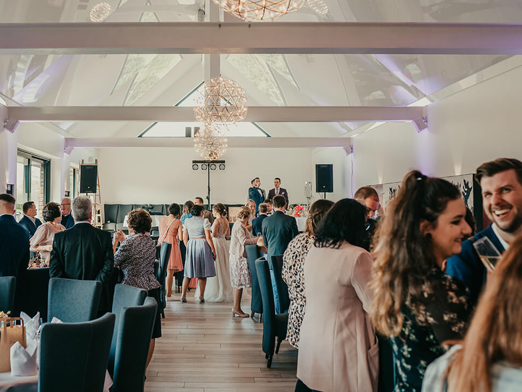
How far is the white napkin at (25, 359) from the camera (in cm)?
225.6
